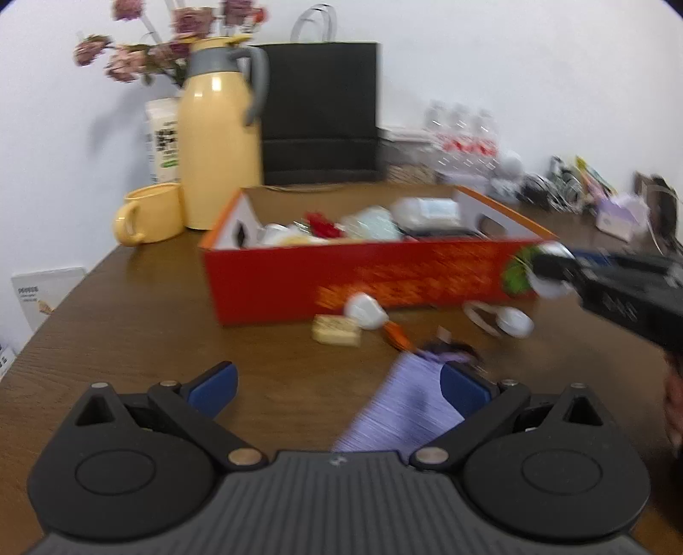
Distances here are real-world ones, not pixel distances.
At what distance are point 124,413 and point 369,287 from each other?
0.686 feet

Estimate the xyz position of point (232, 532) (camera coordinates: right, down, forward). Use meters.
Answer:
(-0.017, 0.039, 0.037)

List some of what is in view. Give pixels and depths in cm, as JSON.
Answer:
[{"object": "blurred purple pouch", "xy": [406, 410], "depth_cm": 17.4}]

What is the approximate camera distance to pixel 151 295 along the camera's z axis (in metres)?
0.303

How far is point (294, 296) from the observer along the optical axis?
0.250 m

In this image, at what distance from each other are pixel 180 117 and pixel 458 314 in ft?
1.528

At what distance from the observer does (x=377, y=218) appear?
0.343 metres

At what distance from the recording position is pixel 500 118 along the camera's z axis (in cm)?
66.9

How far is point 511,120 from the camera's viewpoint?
0.671 meters

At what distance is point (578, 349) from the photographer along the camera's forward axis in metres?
0.226

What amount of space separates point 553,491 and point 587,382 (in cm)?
22.2

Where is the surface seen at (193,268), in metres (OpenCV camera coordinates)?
(-0.178, -0.020, 0.358)

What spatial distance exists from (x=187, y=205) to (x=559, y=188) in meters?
0.889

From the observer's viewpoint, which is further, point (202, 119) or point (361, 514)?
point (202, 119)

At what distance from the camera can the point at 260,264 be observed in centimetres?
23.1

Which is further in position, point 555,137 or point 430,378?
point 555,137

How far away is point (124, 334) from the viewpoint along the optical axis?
0.798ft

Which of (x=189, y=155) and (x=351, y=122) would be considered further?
(x=351, y=122)
